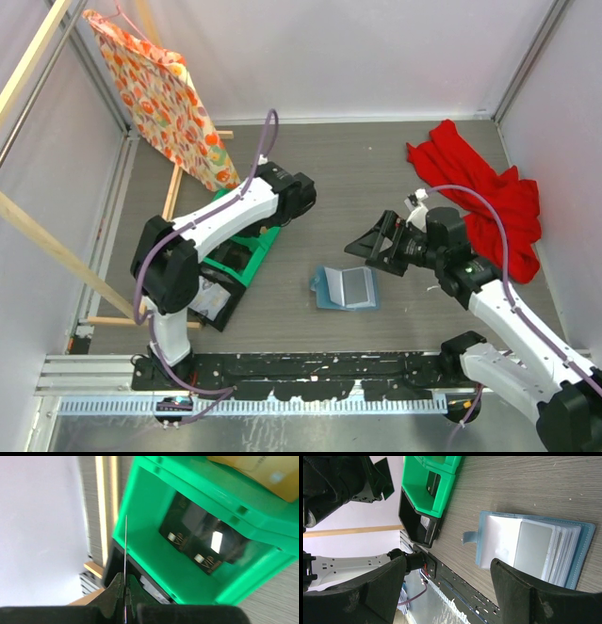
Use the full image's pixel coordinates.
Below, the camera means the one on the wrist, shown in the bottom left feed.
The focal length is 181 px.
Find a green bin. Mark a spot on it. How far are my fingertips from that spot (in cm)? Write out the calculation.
Where the fingertips would meet: pixel (124, 578), depth ≈ 14.9 cm
Green bin: pixel (138, 506), depth ≈ 23.8 cm
Forward = object depth - fingertip depth = 23.8 - 14.9 = 8.9 cm
Right of the fingertips ≈ 1.7 cm
Down from the fingertips ≈ -8.5 cm
Straight-line distance = √(forward² + right² + down²) = √(8.9² + 1.7² + (-8.5)²) = 12.4 cm
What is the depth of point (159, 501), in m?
0.257
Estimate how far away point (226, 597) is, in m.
0.206
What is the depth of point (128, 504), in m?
0.224
